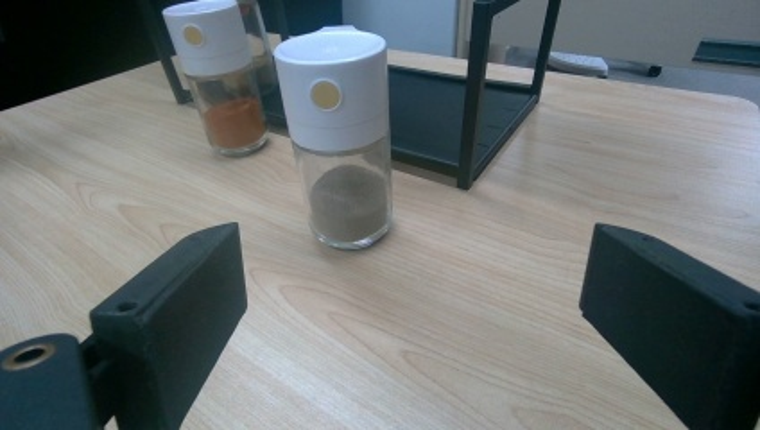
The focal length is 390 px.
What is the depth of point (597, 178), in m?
0.339
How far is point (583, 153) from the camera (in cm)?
37.2
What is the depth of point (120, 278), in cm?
27.2
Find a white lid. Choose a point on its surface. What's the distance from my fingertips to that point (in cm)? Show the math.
Where the fingertips would meet: pixel (410, 238), depth ≈ 11.2 cm
White lid: pixel (205, 22), depth ≈ 31.9 cm
Ahead = object depth - fingertip depth = 31.9 - 11.2 = 20.7 cm
Right of the fingertips ≈ -15.2 cm
Down from the fingertips ≈ -16.6 cm
Straight-line distance = sqrt(ahead^2 + right^2 + down^2) = sqrt(20.7^2 + (-15.2)^2 + (-16.6)^2) = 30.6 cm
